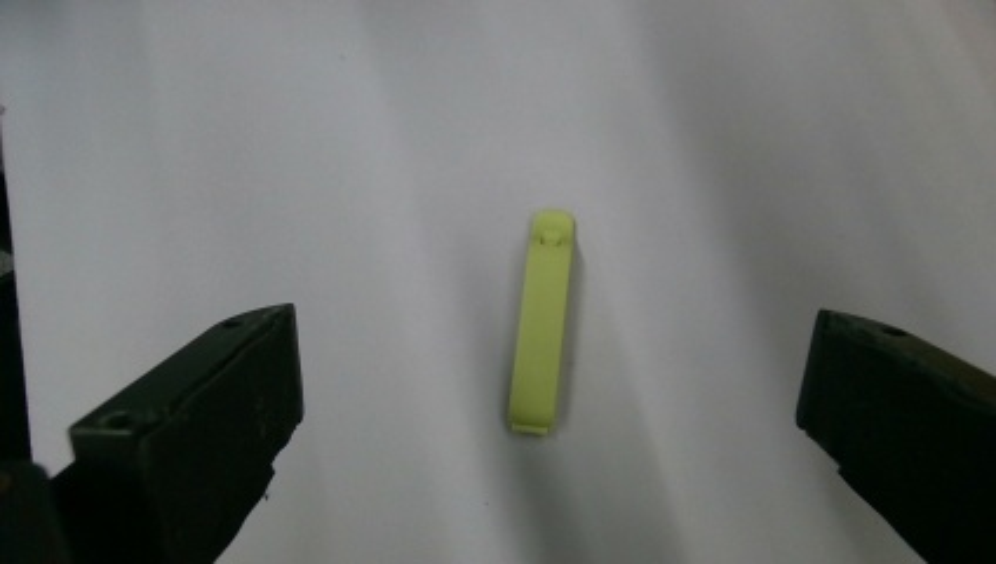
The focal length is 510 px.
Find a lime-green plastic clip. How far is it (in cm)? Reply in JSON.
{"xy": [550, 236], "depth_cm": 16.0}
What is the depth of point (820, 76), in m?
0.167
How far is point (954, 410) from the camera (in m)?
0.061
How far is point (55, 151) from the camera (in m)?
0.186
